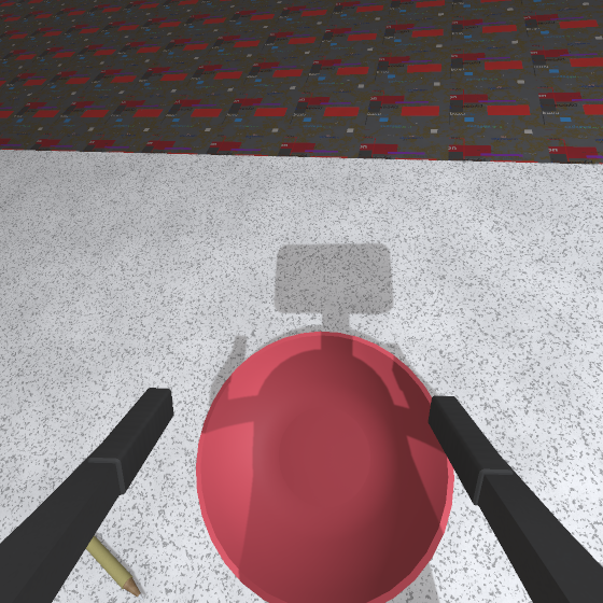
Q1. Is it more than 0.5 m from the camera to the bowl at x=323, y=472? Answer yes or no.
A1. no

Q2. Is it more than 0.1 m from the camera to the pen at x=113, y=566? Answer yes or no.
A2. yes

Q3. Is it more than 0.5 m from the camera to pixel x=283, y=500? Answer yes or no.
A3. no

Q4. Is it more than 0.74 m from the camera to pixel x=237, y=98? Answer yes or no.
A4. yes

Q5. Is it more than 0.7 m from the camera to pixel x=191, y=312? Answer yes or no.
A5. no

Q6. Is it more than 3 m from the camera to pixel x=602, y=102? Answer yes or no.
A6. no

